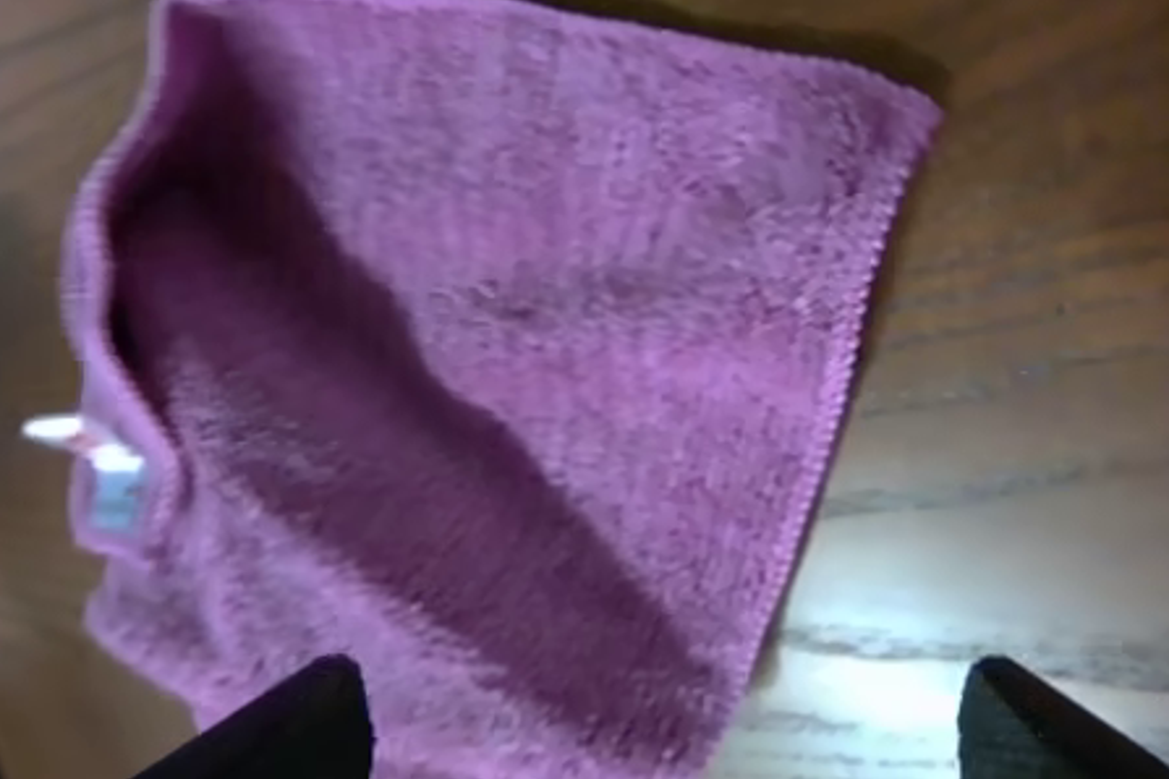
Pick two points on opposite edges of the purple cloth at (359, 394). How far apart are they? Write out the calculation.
Actual span ≈ 15.8 cm
Edge pixels: (67, 301), (801, 537)
Span in the image = sqrt((801 - 67)^2 + (537 - 301)^2) = 771 px
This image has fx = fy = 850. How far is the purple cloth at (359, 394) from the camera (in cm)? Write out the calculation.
Depth = focal length * actual span / span in the image = 850 * 15.8 / 771 = 17.4 cm
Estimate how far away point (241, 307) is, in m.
0.192
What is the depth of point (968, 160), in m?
0.132
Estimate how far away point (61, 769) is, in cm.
40.1
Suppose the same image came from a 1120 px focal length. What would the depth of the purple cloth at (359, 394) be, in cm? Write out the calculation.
Depth = focal length * actual span / span in the image = 1120 * 15.8 / 771 = 23.0 cm
